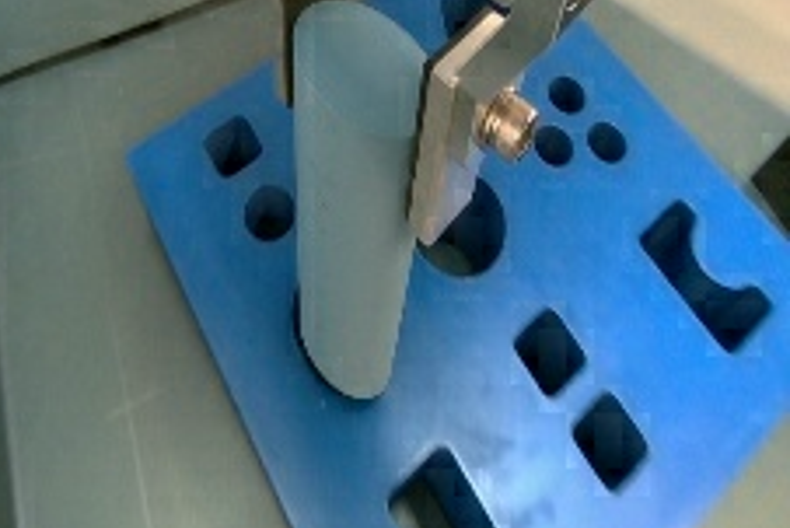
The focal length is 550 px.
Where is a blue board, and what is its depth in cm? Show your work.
Pixel: (575, 403)
Endpoints: (259, 448), (757, 217)
Span in the image = √((757 - 259)² + (448 - 217)²) = 549 px
True span ≈ 23.3 cm
Distance = focal length × true span / span in the image = 550 × 23.3 / 549 = 23.3 cm
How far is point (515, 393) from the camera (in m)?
0.214
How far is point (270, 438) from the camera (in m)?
0.206
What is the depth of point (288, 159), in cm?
25.3
